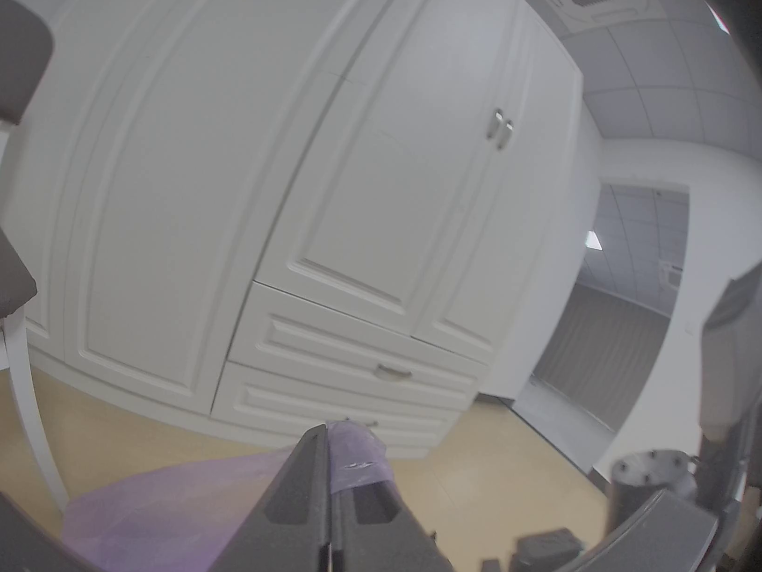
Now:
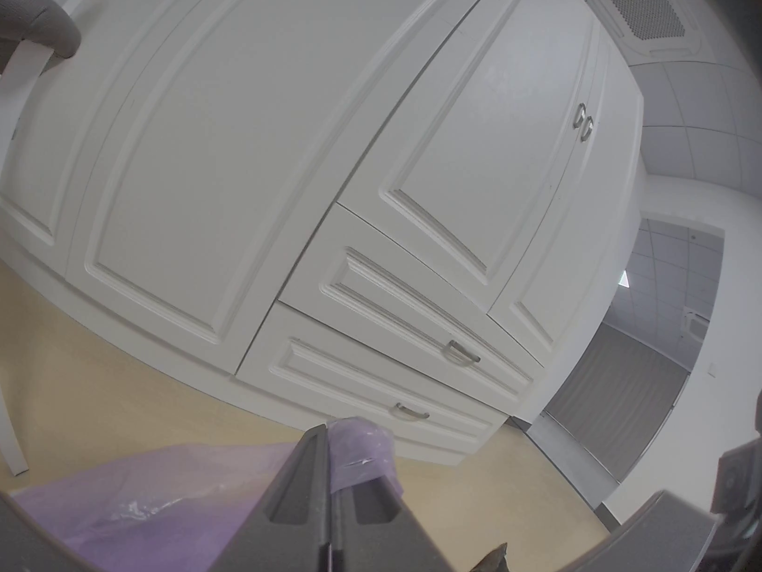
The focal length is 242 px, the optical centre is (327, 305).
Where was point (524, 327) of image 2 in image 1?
[454, 337]
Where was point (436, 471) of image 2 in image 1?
[403, 465]
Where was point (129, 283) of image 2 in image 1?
[115, 360]
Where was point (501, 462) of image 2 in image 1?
[478, 445]
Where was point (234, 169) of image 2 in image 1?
[171, 270]
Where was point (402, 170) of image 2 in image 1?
[304, 241]
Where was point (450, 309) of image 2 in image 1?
[372, 341]
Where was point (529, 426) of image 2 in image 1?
[512, 400]
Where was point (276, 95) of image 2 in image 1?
[189, 201]
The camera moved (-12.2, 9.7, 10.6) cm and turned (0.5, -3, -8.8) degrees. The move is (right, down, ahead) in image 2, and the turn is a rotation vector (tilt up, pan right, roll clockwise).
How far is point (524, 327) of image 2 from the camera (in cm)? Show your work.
In image 1: (454, 337)
Lens distortion: too large to triangulate
Estimated depth: about 50.4 cm
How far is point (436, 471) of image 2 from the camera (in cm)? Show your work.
In image 1: (403, 465)
Lens distortion: too large to triangulate
Estimated depth: about 62.3 cm
